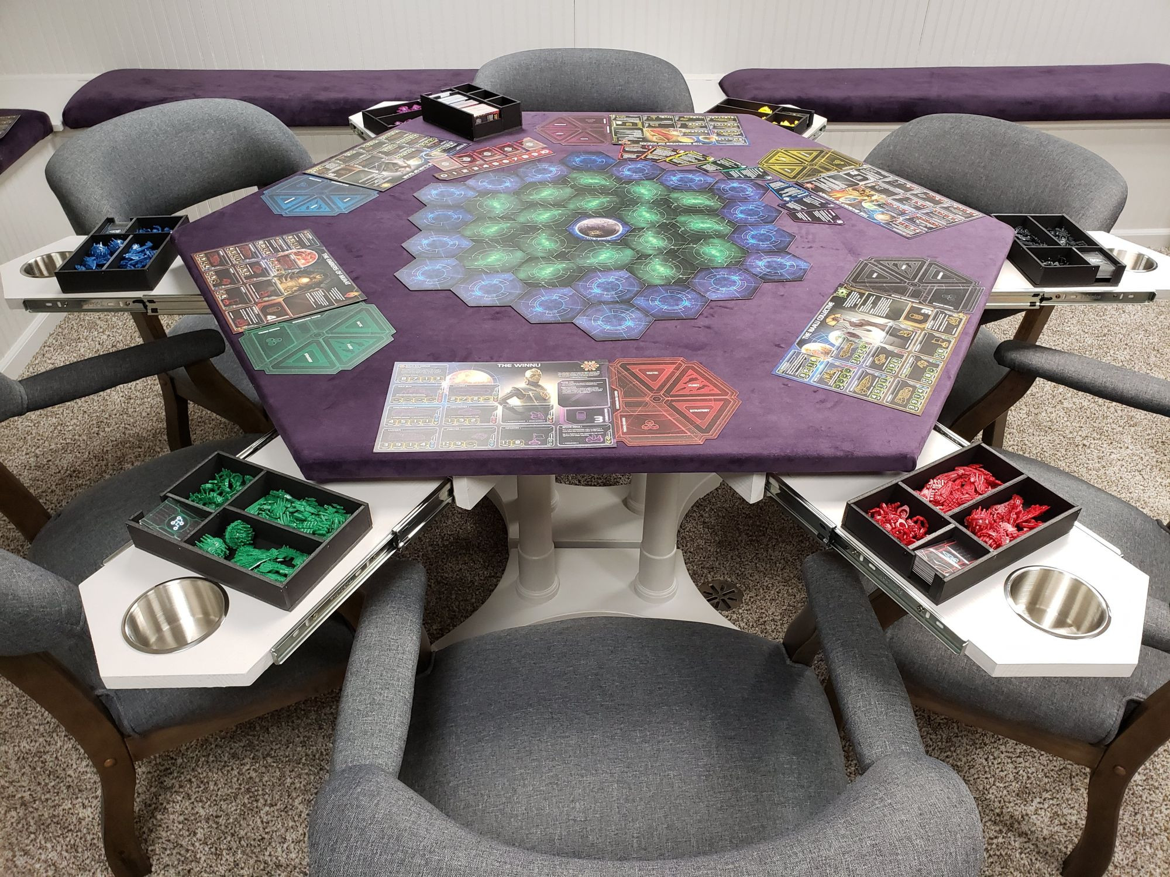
1. If you stretched a string from the stainless steel cup holder located at (x=1056, y=602) straight to the purple bench cushion located at (x=258, y=91), how long would it be?
A) 117.6 cm
B) 223.6 cm
B)
2. From this vantage point, how far off is the stainless steel cup holder located at (x=1056, y=602)?
A) 64.2 cm
B) 106.4 cm
B)
3. Let me know the depth of the black plastic organizer tray located at (x=260, y=527).
A) 27.8 cm
B) 108.0 cm
C) 14.1 cm
D) 54.8 cm
B)
4. distance from camera to the gray chair cushion located at (x=621, y=740)?
A) 196.0 cm
B) 114.1 cm
B)
